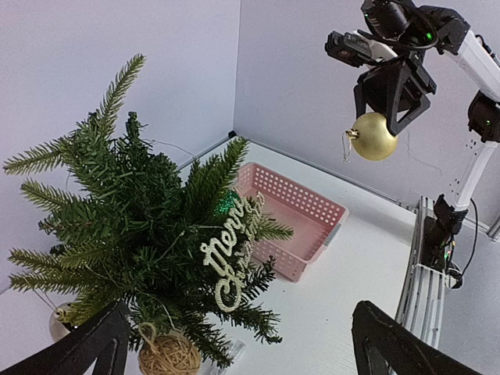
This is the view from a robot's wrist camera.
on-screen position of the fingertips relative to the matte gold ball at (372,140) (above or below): below
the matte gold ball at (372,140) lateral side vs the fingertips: right
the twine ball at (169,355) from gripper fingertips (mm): 139
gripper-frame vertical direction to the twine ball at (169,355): down
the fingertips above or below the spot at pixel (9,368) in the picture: above
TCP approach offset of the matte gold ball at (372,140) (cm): 20
